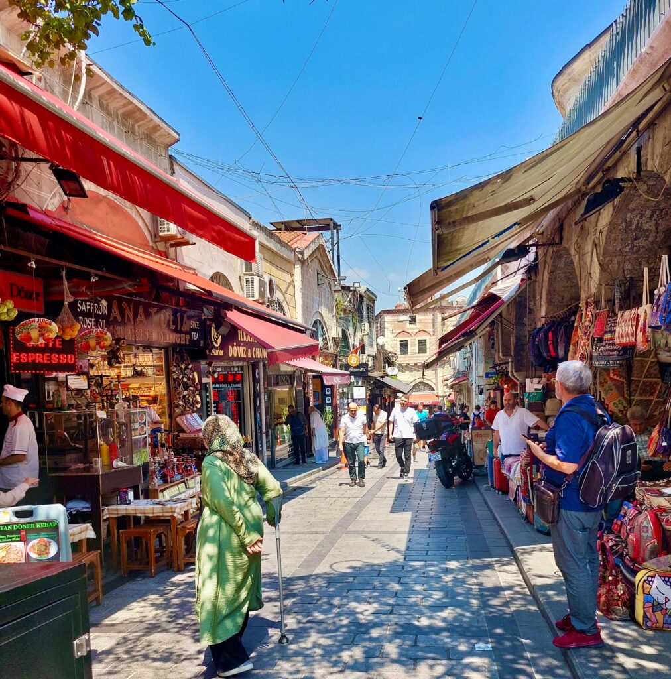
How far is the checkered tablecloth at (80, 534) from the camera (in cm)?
516.8
